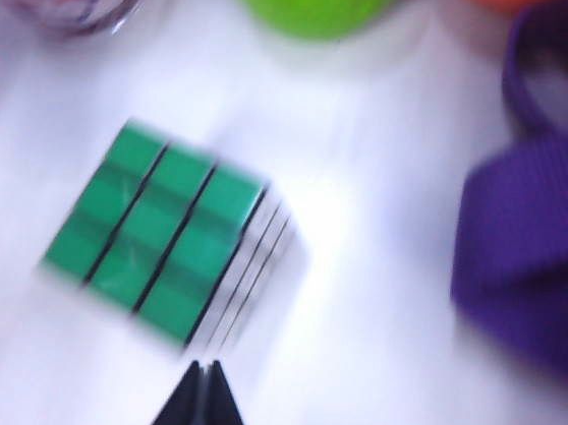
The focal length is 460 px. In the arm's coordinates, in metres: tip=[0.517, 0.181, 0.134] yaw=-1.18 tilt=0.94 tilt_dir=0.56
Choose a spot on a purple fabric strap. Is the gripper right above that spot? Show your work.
Purple fabric strap: at (510, 267)
Spot straight below the gripper: (281, 369)
Offset right in the picture: about 0.072 m
Offset up in the picture: about 0.027 m
Picture right, in the arm's axes = (cos(yaw), sin(yaw)) = (cos(-1.18), sin(-1.18)) = (0.381, -0.925)
Picture up, in the arm's axes = (-sin(yaw), cos(yaw)) = (0.925, 0.381)
Move = offset right * picture right + offset up * picture up = 0.072 * (0.381, -0.925) + 0.027 * (0.925, 0.381) = (0.052, -0.056) m
Goal = tip + move = (0.517, 0.181) + (0.052, -0.056) = (0.569, 0.125) m
Distance to move = sqrt(0.052^2 + (-0.056)^2) = 0.076 m
Lined up (within 0.02 m)? 0.076 >= 0.02, so no
